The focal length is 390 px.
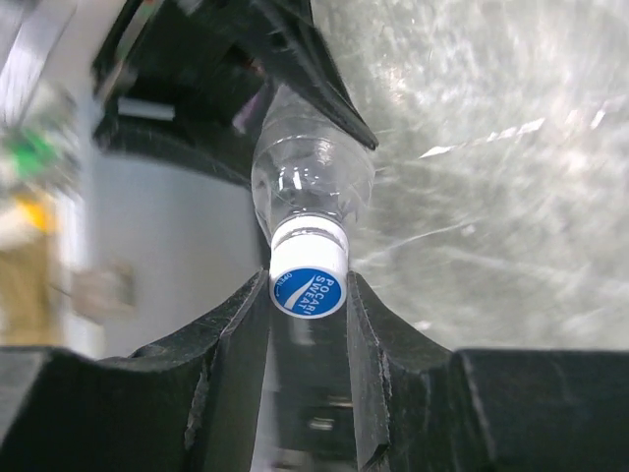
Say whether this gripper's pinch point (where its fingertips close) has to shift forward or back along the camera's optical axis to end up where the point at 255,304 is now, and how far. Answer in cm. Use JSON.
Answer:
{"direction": "back", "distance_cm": 4.2}

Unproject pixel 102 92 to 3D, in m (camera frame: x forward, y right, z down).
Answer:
(0.177, -0.101, -0.065)

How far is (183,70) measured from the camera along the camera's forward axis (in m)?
0.188

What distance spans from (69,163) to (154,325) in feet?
1.167

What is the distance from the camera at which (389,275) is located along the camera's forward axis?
16.16 inches

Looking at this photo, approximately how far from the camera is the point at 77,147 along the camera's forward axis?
0.700 m

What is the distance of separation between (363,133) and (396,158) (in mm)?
210

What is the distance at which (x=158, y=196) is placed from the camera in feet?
1.924

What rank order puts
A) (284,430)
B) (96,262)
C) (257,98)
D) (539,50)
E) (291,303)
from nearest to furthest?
(291,303) → (257,98) → (539,50) → (284,430) → (96,262)

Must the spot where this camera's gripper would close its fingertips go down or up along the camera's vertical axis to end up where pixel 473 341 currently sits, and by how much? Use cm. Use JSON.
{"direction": "down", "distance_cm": 8.4}

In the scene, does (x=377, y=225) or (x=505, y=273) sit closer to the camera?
(x=505, y=273)

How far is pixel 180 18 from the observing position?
0.531 ft

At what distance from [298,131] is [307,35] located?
59 millimetres

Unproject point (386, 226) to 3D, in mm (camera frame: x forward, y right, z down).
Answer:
(415, 70, -8)

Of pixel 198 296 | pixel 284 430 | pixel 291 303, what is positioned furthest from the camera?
pixel 198 296

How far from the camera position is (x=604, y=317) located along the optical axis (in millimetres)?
320

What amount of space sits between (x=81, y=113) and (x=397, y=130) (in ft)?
1.984

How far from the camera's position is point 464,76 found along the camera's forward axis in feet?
1.264

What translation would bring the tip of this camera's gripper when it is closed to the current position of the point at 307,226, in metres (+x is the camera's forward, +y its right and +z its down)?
(0.001, 0.000, -0.021)

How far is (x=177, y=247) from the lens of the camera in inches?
22.12

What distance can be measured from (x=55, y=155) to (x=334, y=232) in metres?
0.784

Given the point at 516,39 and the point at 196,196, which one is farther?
the point at 196,196

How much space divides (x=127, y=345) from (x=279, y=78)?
0.566 m

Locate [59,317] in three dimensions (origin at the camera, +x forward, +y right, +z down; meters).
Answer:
(0.711, -0.488, 0.154)

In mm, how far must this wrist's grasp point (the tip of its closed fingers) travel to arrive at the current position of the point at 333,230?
22

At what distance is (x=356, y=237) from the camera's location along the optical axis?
43.1 centimetres

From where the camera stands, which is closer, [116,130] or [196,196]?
[116,130]
